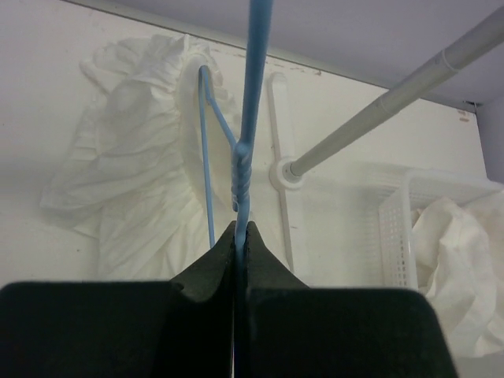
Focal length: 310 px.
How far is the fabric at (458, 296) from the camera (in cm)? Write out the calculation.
Real span ≈ 23.9 cm
Edge pixels: (458, 206), (458, 356)
Span in pixels = 356 - 206 = 150 px
Distance from the camera = focal length * real span / span in pixels = 310 * 23.9 / 150 = 49.4 cm
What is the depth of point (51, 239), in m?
0.387
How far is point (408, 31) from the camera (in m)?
0.549
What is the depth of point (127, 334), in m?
0.031
